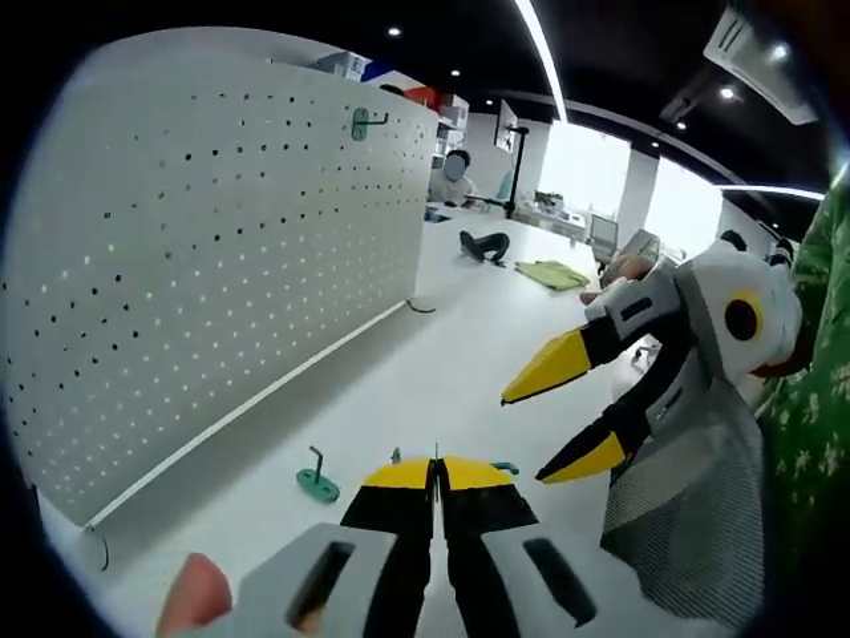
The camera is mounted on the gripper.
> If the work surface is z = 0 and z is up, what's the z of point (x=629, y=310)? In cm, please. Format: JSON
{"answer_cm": 22.2}
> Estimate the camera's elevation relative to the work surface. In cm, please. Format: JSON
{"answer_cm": 26.6}
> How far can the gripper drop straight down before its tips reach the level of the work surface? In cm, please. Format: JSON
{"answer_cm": 15.7}
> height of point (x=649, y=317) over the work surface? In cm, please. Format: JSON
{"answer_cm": 22.2}
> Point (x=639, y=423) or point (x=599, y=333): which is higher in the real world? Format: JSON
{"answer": "point (x=599, y=333)"}
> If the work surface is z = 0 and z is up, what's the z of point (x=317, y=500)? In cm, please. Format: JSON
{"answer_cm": 0.0}
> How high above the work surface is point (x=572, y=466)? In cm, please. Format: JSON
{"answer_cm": 15.9}
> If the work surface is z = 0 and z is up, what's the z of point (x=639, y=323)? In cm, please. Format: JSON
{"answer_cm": 21.8}
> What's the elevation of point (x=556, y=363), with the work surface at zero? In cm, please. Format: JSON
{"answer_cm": 19.2}
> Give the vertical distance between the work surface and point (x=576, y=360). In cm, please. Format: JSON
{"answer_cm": 19.6}
